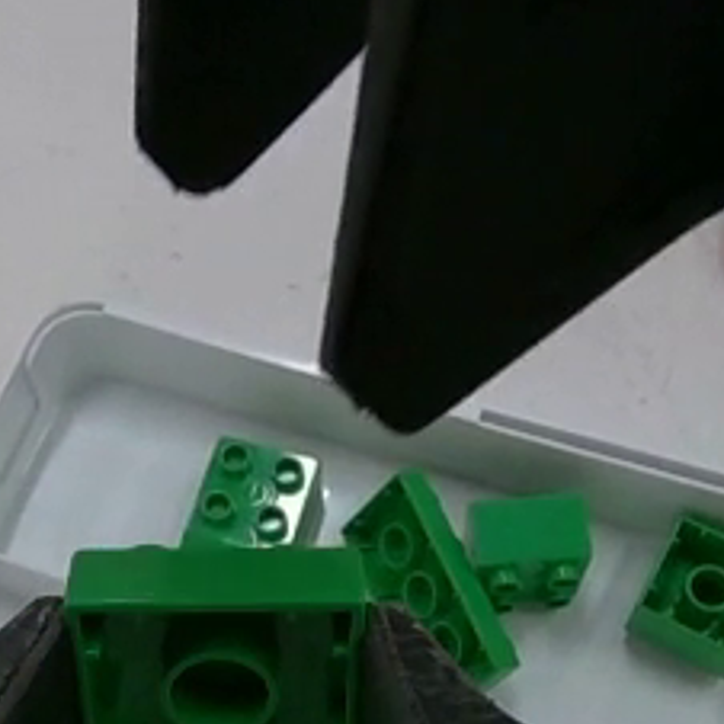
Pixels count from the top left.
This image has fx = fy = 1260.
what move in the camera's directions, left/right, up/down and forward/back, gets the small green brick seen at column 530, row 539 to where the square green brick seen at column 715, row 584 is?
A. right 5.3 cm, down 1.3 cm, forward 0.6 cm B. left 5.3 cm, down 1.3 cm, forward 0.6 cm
A. right 5.3 cm, down 1.3 cm, forward 0.6 cm
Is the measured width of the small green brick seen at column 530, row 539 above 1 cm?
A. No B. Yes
B. Yes
